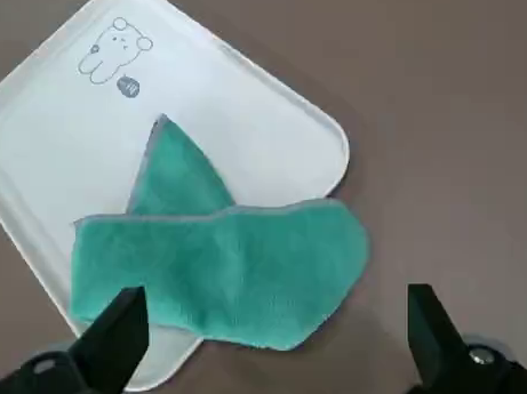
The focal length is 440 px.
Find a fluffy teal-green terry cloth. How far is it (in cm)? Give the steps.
Location: (254, 276)
Edge pixels: (72, 274), (359, 274)
Size in the image = 359 - 72 = 287 px
True size ~ 18.1 cm
Distance from the camera = focal length * true size / size in the image = 440 * 18.1 / 287 = 27.7 cm
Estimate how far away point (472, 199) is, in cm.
28.2
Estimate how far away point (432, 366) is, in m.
0.109
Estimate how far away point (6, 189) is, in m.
0.361
